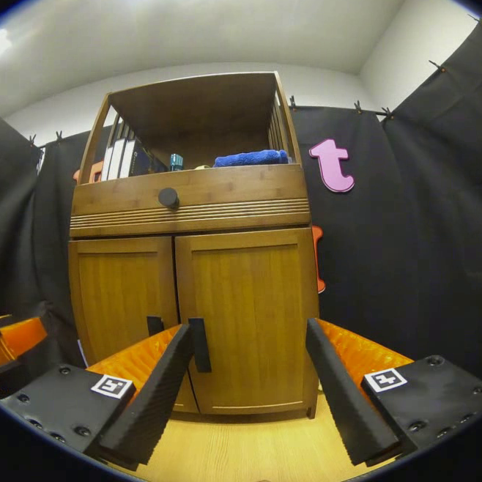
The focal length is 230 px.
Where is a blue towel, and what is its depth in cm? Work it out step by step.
Location: (269, 157)
Endpoints: (215, 159), (287, 156)
Size in pixels = √((287 − 215)² + (159 − 156)²) = 72 px
Actual size ≈ 18.1 cm
Distance from the camera = focal length × actual size / size in pixels = 230 × 18.1 / 72 = 57.8 cm
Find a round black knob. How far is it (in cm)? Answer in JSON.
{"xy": [168, 198], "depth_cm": 44.8}
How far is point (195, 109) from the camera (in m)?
0.808
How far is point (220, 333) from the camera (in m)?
0.423
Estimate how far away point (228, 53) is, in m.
1.919
